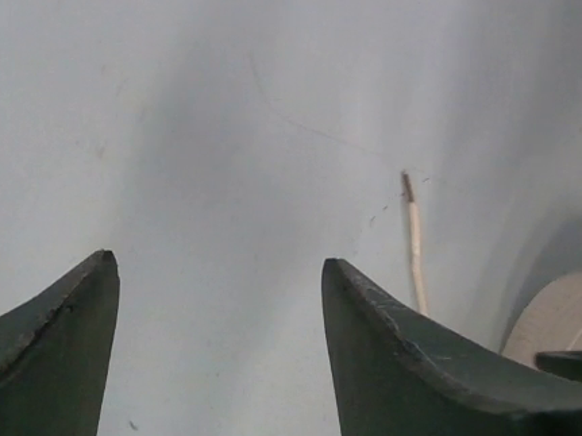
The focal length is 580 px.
> Camera distance of the surface at [359, 303] (cm)? Number only.
11.8
> Give the depth of the surface at [4, 298] relative to the camera. I need it in cm. Number only.
30.6
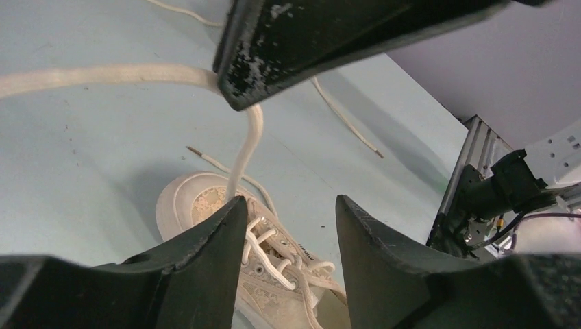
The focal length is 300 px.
> Camera distance of the surface at [307, 294] (cm)? Number only.
24.3
> Give the depth of the surface at [501, 110] relative to the camera. I need it in cm. Number only.
69.3
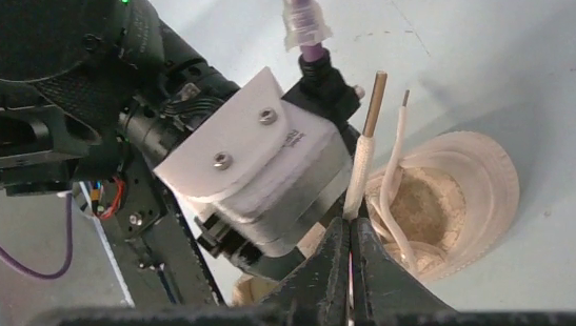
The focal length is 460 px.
> Camera distance of the surface at [544, 6] (cm)? Number only.
30.5
> Give the depth of the surface at [458, 264] relative to the camera. I need it in cm. Number only.
31.1
